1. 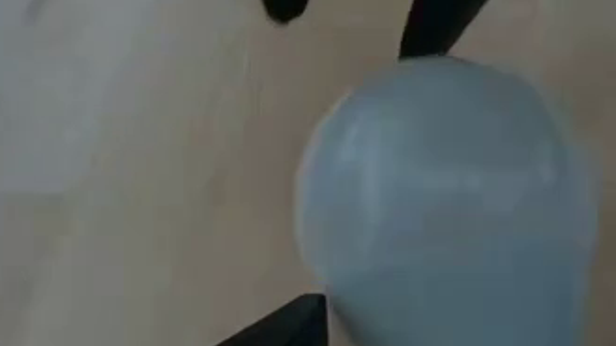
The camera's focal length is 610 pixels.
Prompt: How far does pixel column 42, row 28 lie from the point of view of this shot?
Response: Close to 0.239 m.

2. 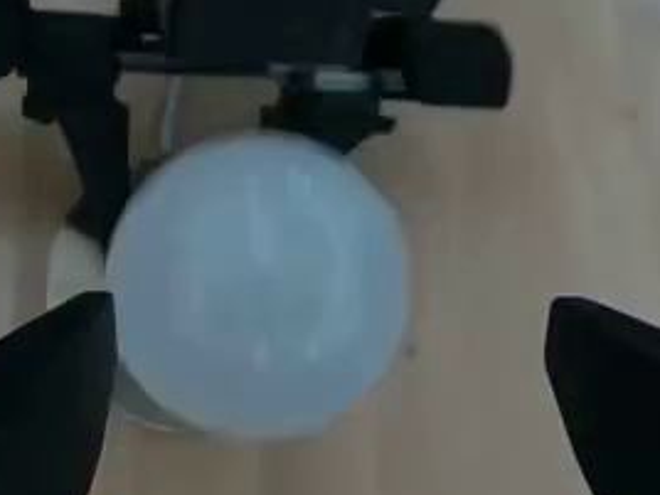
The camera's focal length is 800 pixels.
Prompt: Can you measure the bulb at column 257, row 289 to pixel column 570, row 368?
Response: Close to 0.066 m.

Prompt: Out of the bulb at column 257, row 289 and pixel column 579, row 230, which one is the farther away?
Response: Pixel column 579, row 230 is farther.

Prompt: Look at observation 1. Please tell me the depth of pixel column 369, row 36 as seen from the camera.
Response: Roughly 0.197 m.

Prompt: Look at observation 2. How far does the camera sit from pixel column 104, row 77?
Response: Maybe 0.216 m.

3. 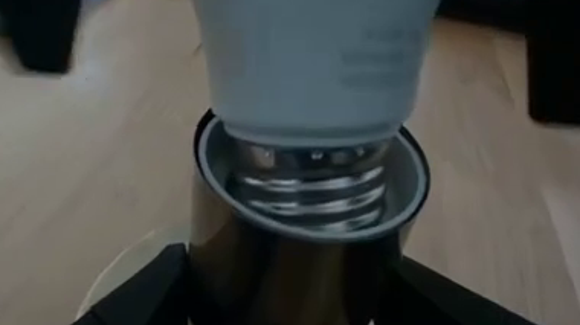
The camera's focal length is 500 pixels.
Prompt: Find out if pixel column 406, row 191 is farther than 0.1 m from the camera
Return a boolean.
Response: false

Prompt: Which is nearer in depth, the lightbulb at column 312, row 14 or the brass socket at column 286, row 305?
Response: Looks like the lightbulb.

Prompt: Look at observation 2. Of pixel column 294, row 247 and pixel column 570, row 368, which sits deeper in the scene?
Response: Pixel column 294, row 247 is further away.

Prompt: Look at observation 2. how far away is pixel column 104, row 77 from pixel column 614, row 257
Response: Close to 0.226 m.

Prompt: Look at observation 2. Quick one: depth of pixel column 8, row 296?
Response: Somewhere near 0.271 m.

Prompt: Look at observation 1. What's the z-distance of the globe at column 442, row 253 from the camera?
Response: Somewhere near 0.103 m.

